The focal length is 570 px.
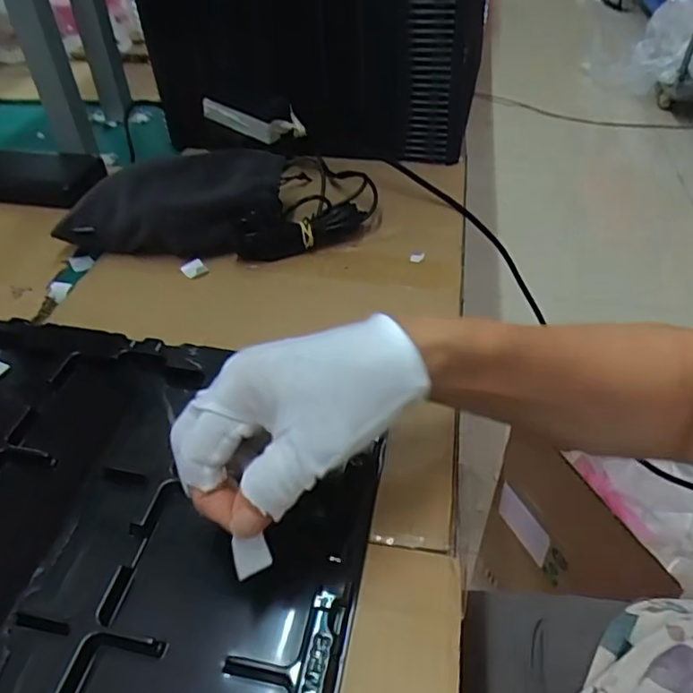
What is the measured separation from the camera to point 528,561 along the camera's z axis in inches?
32.00

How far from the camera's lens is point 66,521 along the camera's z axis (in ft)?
1.029

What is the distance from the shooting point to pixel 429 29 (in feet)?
2.326

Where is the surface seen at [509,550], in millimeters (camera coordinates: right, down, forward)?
(245, 308, 865)

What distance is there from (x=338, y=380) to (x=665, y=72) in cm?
244.3

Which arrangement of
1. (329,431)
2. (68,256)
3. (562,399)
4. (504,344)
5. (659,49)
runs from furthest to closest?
(659,49) → (68,256) → (562,399) → (504,344) → (329,431)

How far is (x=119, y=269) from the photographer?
1.594 feet

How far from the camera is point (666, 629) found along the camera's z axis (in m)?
0.362

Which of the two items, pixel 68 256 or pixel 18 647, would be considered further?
pixel 68 256

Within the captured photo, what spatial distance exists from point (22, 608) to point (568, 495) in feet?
1.823

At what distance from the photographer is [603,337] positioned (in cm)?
32.4

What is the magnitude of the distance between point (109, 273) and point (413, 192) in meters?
0.286

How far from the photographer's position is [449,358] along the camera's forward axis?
276 mm

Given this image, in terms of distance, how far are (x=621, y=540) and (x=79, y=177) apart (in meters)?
0.662

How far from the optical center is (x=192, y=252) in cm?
49.7

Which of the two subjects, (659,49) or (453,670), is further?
(659,49)

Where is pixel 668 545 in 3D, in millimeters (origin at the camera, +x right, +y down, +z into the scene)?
(364, 225, 648)

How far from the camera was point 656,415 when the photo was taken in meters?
0.334

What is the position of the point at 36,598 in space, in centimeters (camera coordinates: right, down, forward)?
(-15.2, 12.3, 28.0)

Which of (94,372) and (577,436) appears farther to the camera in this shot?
(94,372)

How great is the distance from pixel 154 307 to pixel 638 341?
1.185 feet

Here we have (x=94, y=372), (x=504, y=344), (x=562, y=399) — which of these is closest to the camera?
(x=504, y=344)

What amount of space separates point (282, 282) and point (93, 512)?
233mm
